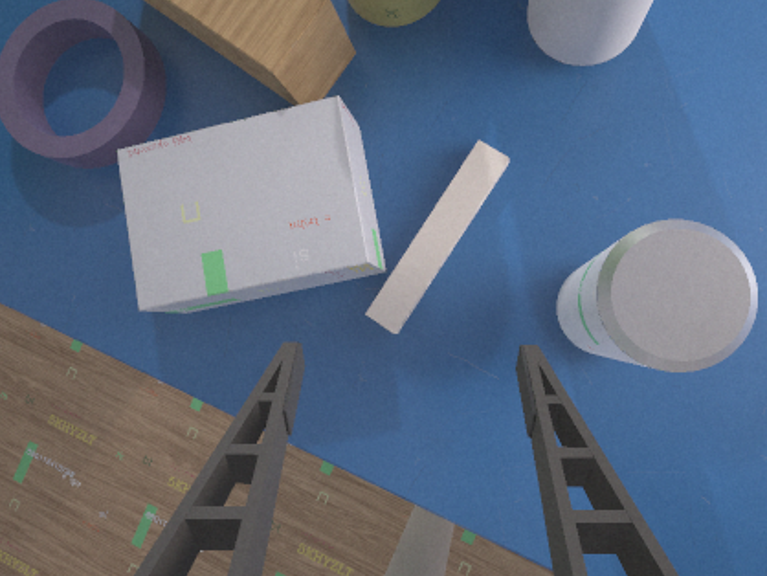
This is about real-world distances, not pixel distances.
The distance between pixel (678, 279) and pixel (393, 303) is 0.171 m.
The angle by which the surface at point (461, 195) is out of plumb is 90 degrees.
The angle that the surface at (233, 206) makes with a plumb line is 90 degrees.
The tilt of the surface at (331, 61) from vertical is 0 degrees.
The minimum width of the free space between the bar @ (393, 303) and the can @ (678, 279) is 0.064 m.
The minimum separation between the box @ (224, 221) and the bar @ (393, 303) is 0.005 m.
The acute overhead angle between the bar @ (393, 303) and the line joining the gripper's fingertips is 57 degrees.
